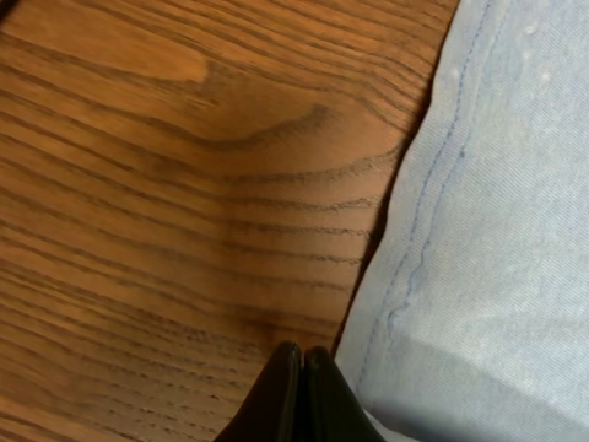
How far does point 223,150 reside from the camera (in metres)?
0.127

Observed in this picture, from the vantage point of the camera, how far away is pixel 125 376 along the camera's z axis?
0.127 meters

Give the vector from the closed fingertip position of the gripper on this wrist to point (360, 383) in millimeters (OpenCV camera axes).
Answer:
(20, 19, 33)

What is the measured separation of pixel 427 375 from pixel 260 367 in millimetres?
54

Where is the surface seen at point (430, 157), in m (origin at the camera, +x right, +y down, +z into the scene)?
(0.044, -0.020, 0.128)

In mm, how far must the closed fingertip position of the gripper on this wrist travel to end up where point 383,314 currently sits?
43

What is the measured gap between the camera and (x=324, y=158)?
0.128 metres

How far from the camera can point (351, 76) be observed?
12.8cm

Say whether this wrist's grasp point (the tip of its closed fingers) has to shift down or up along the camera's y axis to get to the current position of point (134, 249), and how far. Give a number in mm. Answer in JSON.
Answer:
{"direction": "up", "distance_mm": 25}

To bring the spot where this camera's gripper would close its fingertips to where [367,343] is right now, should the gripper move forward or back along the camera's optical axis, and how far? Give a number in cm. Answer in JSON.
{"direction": "forward", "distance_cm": 3.3}

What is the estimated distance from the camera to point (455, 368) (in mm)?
128

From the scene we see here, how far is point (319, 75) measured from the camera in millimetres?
128

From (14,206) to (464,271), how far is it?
0.145 m

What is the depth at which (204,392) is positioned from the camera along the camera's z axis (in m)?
0.127

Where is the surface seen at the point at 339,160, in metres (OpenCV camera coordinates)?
(0.014, -0.019, 0.128)

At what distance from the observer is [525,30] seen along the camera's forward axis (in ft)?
0.420

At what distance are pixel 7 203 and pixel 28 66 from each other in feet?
0.142

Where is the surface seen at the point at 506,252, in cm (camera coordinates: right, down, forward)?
(6.9, 1.0, 12.8)

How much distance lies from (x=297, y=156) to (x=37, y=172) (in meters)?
0.082

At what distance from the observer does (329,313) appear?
12.8cm

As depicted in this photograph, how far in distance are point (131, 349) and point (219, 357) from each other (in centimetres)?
2.8

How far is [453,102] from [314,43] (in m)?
0.049
